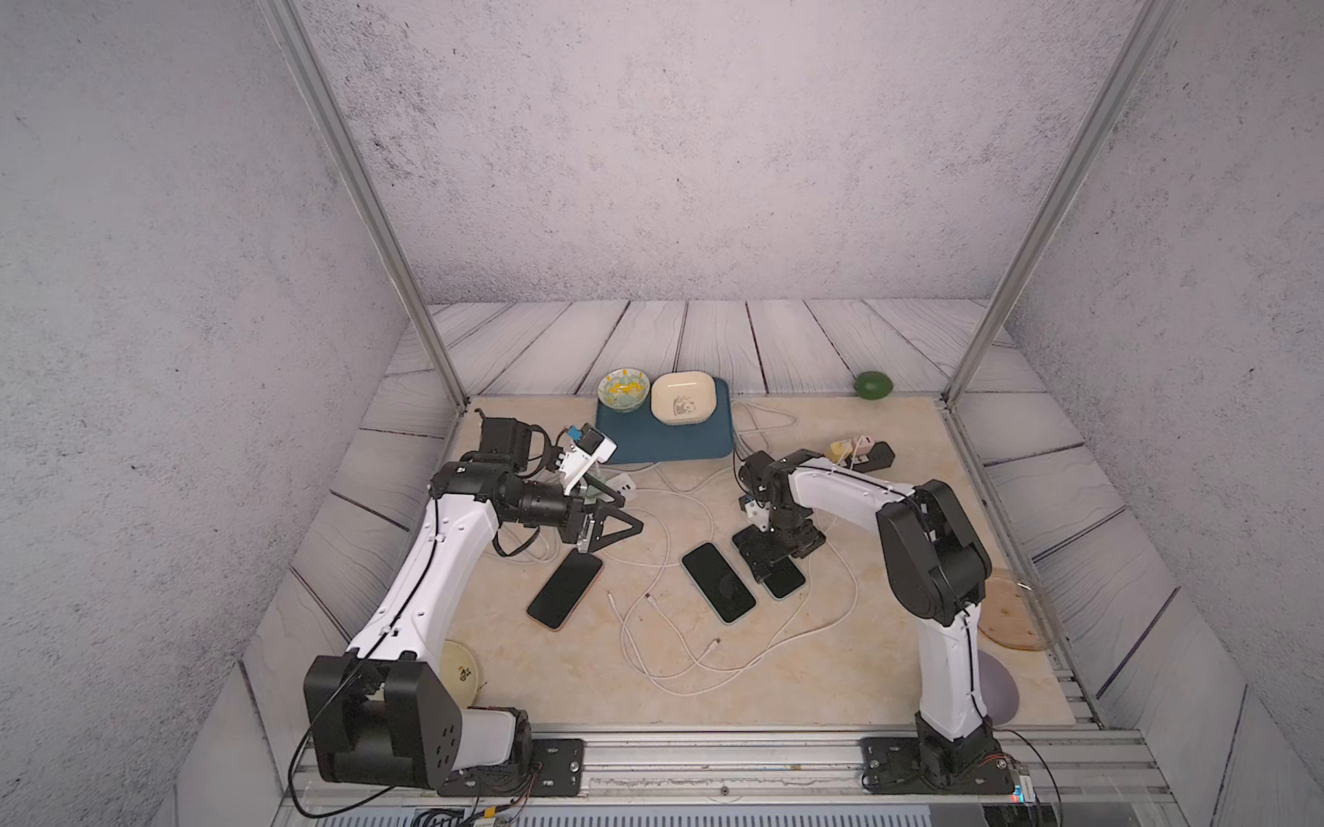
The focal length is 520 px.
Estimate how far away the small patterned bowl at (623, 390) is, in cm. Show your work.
True size: about 12.0 cm
Endpoints: (597, 390), (649, 390)
Size in pixels = 649 - 597 = 52 px
Depth = focal length * true size / size in pixels = 520 * 12.0 / 52 = 120.0 cm
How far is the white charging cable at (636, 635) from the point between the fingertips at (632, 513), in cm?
26.7
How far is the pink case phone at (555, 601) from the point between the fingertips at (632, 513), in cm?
29.5
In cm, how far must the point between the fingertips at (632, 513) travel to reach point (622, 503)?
4.7
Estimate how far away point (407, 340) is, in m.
1.060
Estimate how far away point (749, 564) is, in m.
0.888
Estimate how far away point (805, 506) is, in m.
0.723
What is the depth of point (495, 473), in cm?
57.0
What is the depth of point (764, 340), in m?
1.158
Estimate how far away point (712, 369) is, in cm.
121.4
